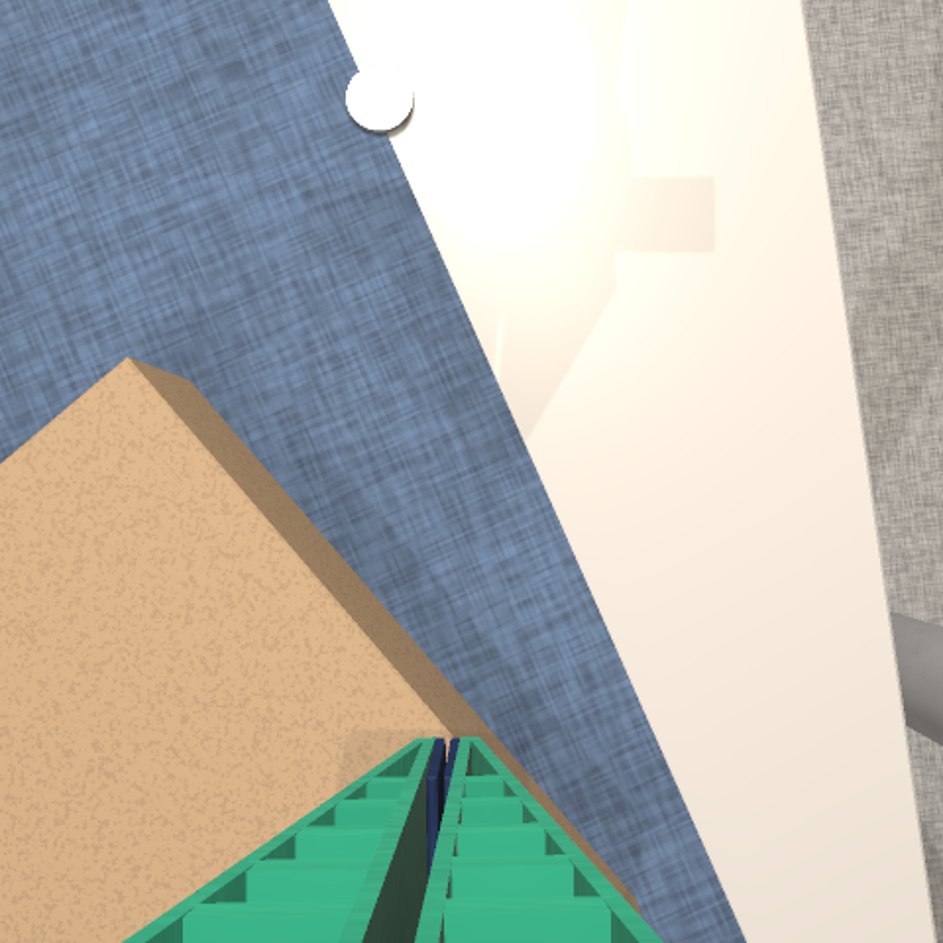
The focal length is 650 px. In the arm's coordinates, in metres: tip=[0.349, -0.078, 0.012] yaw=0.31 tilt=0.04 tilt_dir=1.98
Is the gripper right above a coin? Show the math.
Coin: at (380, 99)
Going straight down, the gripper lands at: (472, 658)
Error right in the image ~ -0.029 m
Error up in the image ~ 0.188 m
Image right, in the arm's axes = (cos(yaw), sin(yaw)) = (cos(0.31), sin(0.31)) = (0.952, 0.305)
Image up, in the arm's axes = (-sin(yaw), cos(yaw)) = (-0.305, 0.952)
Move = error right * image right + error up * image up = -0.029 * (0.952, 0.305) + 0.188 * (-0.305, 0.952) = (-0.085, 0.170) m
New position = tip + move = (0.349, -0.078) + (-0.085, 0.170) = (0.264, 0.092) m
Length of the move = sqrt((-0.085)**2 + 0.170**2) = 0.190 m
Lined up (within 0.02 m)? 0.190 >= 0.02, so no
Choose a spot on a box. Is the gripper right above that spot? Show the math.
Box: at (126, 678)
Going straight down, the gripper lands at: (472, 658)
Error right in the image ~ -0.092 m
Error up in the image ~ 0.005 m (as if seen from straight overhead; perspective puts the point's pixel below the landing spot)
Image right, in the arm's axes = (cos(yaw), sin(yaw)) = (cos(0.31), sin(0.31)) = (0.952, 0.305)
Image up, in the arm's axes = (-sin(yaw), cos(yaw)) = (-0.305, 0.952)
Move = error right * image right + error up * image up = -0.092 * (0.952, 0.305) + 0.005 * (-0.305, 0.952) = (-0.089, -0.023) m
New position = tip + move = (0.349, -0.078) + (-0.089, -0.023) = (0.260, -0.101) m
Length of the move = sqrt((-0.089)**2 + (-0.023)**2) = 0.092 m
Lined up (within 0.02 m)? 0.092 >= 0.02, so no
